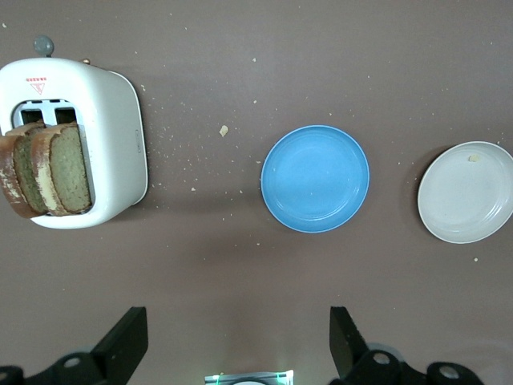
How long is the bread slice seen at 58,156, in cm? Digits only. 10.3
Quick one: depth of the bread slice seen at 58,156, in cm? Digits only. 35.2
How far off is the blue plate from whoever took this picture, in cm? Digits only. 58.4
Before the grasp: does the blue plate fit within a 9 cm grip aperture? no
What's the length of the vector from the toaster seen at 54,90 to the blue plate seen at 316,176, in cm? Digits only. 42.5
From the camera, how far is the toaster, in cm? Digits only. 38.3
